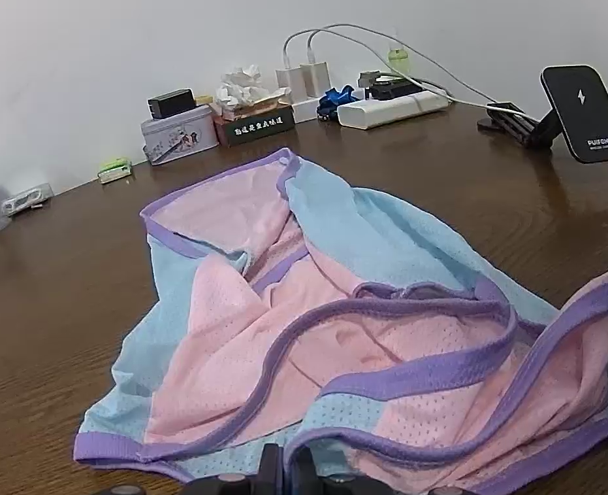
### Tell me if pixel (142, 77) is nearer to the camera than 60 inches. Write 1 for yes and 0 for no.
1

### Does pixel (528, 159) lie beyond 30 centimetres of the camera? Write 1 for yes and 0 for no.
1

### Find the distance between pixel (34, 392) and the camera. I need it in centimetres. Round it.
25 centimetres

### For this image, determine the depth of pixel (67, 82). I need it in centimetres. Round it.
66 centimetres

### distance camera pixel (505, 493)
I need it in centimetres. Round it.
14 centimetres

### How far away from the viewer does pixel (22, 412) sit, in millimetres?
232 millimetres

